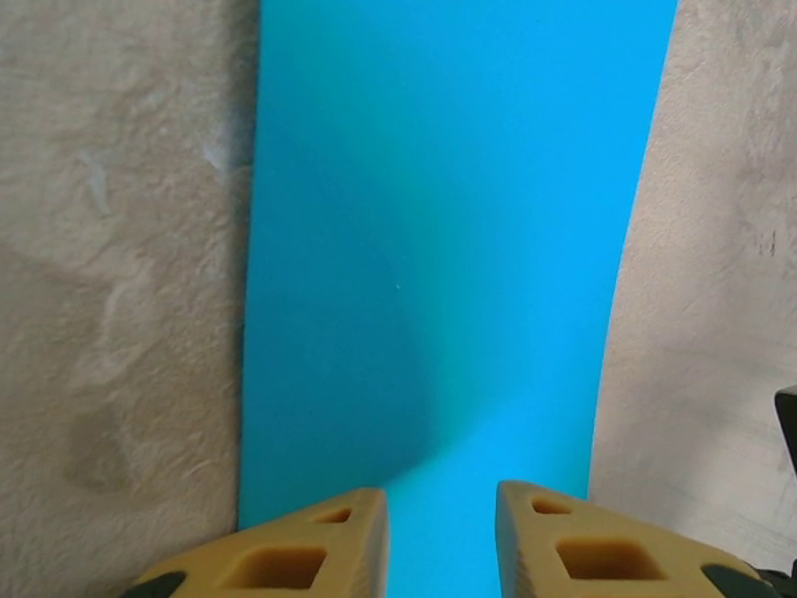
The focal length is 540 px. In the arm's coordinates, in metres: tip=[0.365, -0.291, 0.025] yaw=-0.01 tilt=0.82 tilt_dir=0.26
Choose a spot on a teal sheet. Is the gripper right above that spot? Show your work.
Teal sheet: pixel (452, 127)
Going straight down, the gripper lands at: (407, 488)
Gap right in the picture ≈ 0.008 m
Gap up in the picture ≈ 0.063 m
Picture right, in the arm's axes = (cos(yaw), sin(yaw)) = (cos(-0.01), sin(-0.01)) = (1.000, -0.010)
Picture up, in the arm's axes = (-sin(yaw), cos(yaw)) = (0.010, 1.000)
Move = gap right × picture right + gap up × picture up = 0.008 × (1.000, -0.010) + 0.063 × (0.010, 1.000) = (0.009, 0.063) m
Target = tip + move = (0.365, -0.291) + (0.009, 0.063) = (0.374, -0.228) m
Length of the move = √(0.009² + 0.063²) = 0.064 m
Lined up (within 0.02 m)? 0.064 ≥ 0.02, so no
